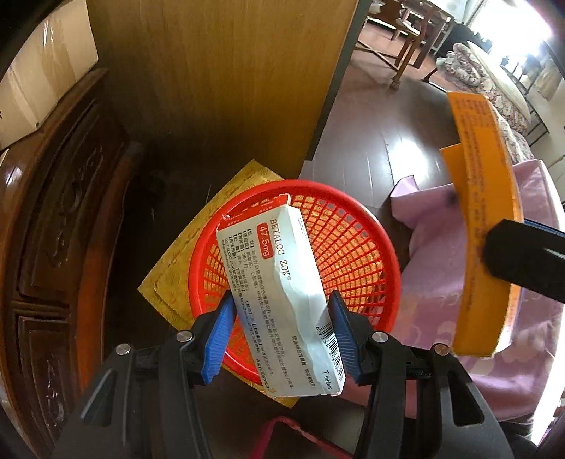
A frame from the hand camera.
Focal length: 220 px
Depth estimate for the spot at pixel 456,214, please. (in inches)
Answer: 17.7 in, roughly.
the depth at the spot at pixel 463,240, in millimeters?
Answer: The camera is 370 mm from the spot at pixel 463,240.
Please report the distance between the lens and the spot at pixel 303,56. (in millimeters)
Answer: 261 mm, roughly.
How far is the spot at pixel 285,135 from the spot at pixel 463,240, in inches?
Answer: Straight line: 18.8 in.
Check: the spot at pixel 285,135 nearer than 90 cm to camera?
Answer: Yes.
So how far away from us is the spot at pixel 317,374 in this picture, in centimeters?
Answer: Roughly 9.0 cm.
